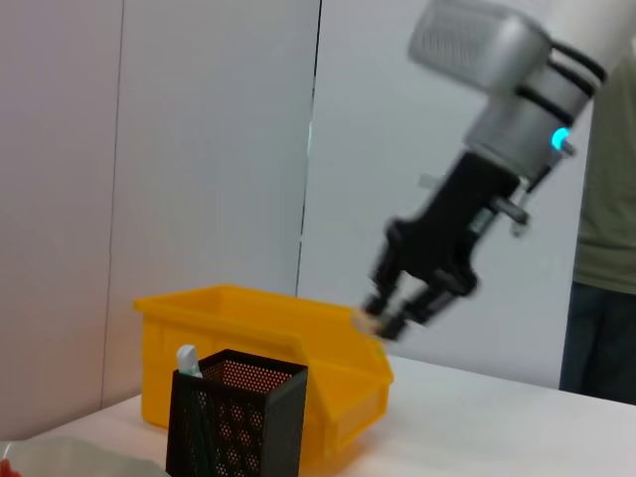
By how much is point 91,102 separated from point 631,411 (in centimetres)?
70.3

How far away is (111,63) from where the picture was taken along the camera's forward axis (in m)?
0.589

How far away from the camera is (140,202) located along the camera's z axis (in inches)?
25.35

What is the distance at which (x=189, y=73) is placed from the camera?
0.689 metres

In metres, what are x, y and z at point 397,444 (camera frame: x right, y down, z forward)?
(0.083, 0.198, 0.591)

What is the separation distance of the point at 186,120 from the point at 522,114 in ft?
1.372

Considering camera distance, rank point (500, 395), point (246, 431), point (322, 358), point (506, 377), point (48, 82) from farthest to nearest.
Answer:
1. point (506, 377)
2. point (500, 395)
3. point (322, 358)
4. point (48, 82)
5. point (246, 431)

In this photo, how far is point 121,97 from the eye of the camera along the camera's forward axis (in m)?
0.604

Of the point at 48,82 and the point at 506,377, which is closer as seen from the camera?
the point at 48,82

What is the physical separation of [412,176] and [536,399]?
0.348 m

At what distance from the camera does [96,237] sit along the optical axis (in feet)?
1.955

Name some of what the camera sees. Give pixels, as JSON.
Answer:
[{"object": "tan eraser", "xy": [365, 320]}]

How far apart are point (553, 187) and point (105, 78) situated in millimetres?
580

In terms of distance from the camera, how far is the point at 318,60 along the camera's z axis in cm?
94.2

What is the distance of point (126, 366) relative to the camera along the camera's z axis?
25.80 inches

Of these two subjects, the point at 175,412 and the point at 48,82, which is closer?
the point at 175,412

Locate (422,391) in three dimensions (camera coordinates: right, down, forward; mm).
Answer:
(139, 188, 758)

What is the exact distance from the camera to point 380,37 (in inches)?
35.54
